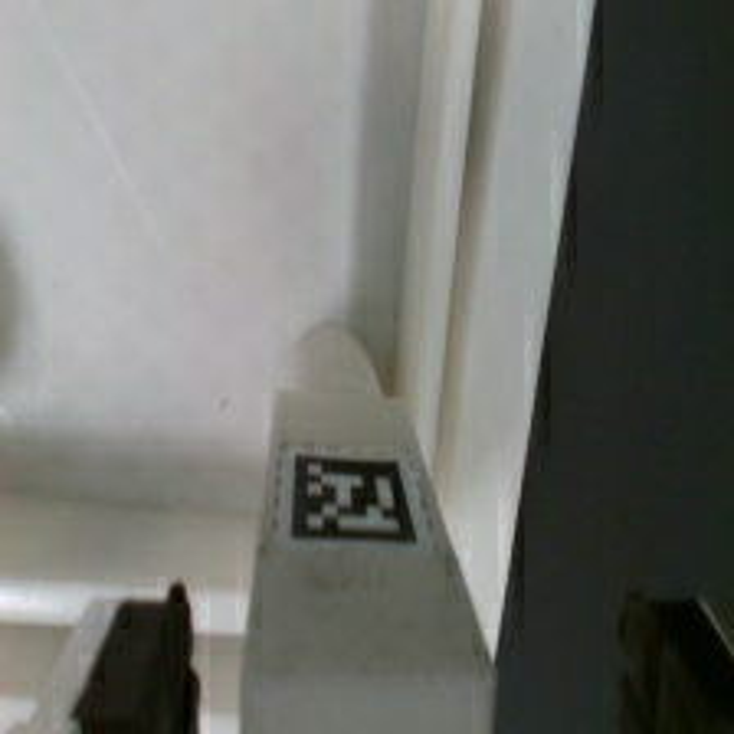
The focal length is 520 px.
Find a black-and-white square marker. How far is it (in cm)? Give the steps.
Position in the image: (332, 499)
Opposite edges: (293, 498), (404, 498)
Apparent size = 404 - 293 = 111 px
Actual size ≈ 2.0 cm
Distance = focal length × actual size / apparent size = 520 × 2.0 / 111 = 9.4 cm
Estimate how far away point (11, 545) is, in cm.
13.1
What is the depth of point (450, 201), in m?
0.128
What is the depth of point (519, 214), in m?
0.131
